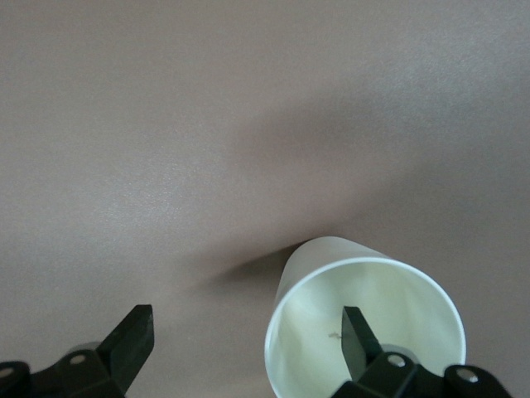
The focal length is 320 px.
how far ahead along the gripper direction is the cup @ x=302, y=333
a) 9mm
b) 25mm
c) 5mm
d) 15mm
b) 25mm
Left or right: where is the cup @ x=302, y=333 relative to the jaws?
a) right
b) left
a) right
